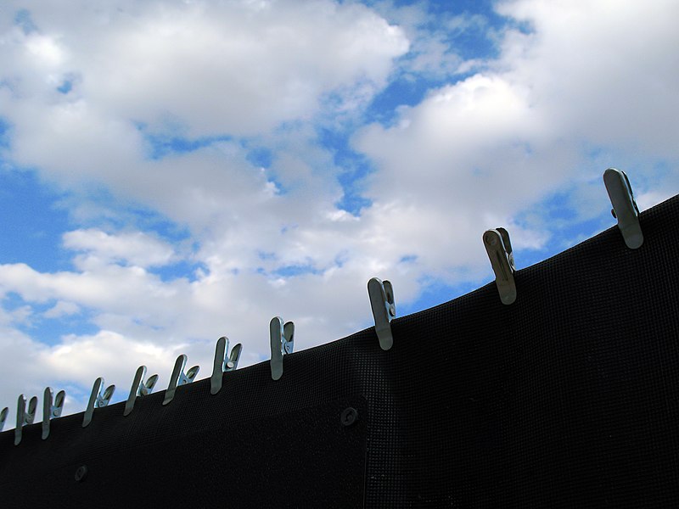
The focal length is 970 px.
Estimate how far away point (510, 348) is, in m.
1.15
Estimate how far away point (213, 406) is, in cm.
142.9
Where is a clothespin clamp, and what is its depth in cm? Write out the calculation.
Pixel: (624, 206)
Endpoints: (612, 168), (636, 248)
Span in pixels = sqrt((636 - 612)**2 + (248 - 168)**2) = 84 px
Actual span ~ 9.5 cm
Depth = focal length * actual span / span in pixels = 970 * 9.5 / 84 = 109.7 cm
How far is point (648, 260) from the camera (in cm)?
108.3
